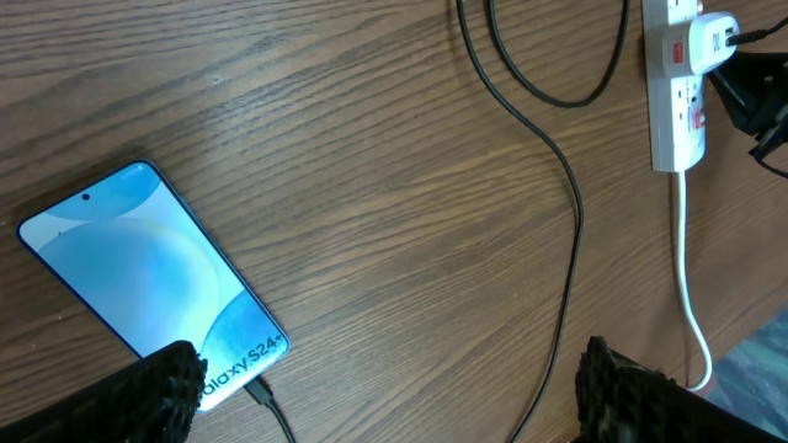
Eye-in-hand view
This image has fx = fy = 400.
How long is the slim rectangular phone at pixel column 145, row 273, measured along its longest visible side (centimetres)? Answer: 15.7 cm
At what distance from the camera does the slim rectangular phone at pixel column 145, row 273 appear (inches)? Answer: 9.3 in
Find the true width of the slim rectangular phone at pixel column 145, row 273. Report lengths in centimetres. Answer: 7.5 cm
